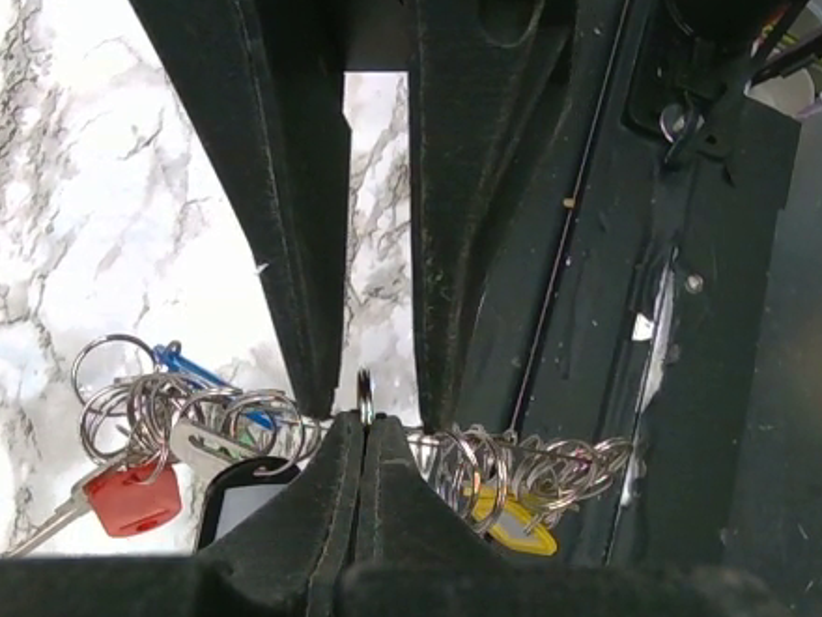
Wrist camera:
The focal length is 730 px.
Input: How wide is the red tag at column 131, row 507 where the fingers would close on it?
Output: 0.021 m
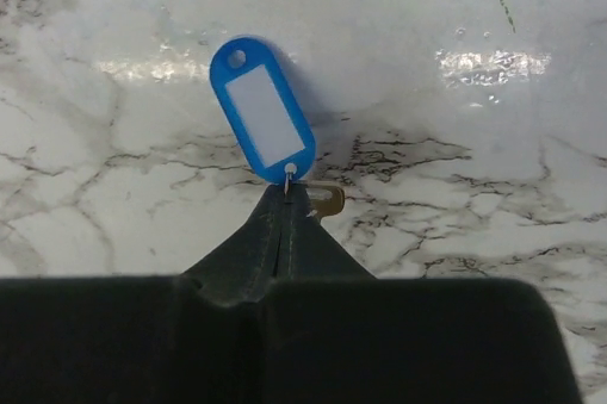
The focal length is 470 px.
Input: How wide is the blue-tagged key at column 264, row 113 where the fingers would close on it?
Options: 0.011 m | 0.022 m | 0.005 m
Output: 0.022 m
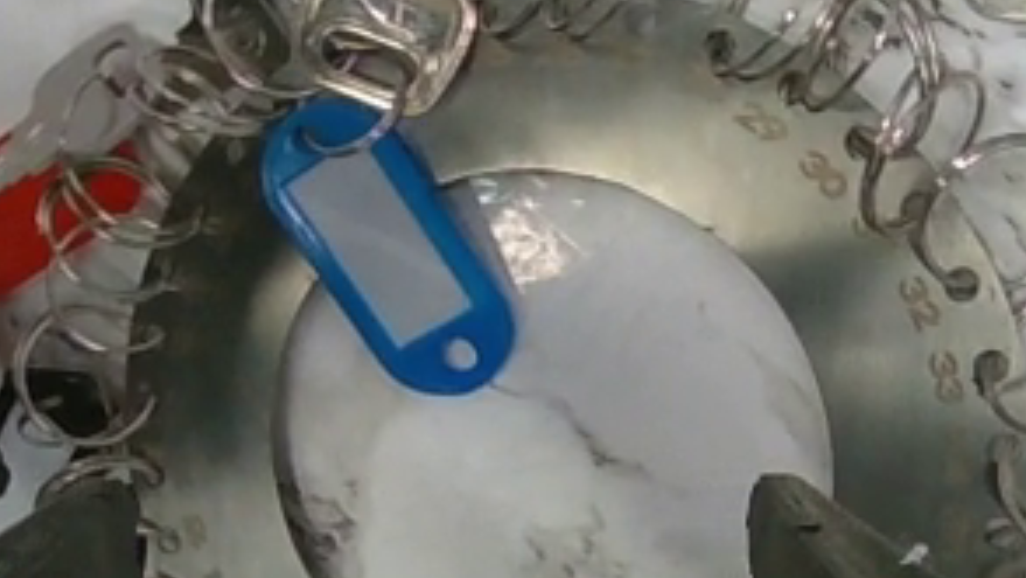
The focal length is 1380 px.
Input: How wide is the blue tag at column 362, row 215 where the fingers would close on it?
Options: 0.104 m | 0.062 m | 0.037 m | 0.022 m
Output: 0.022 m
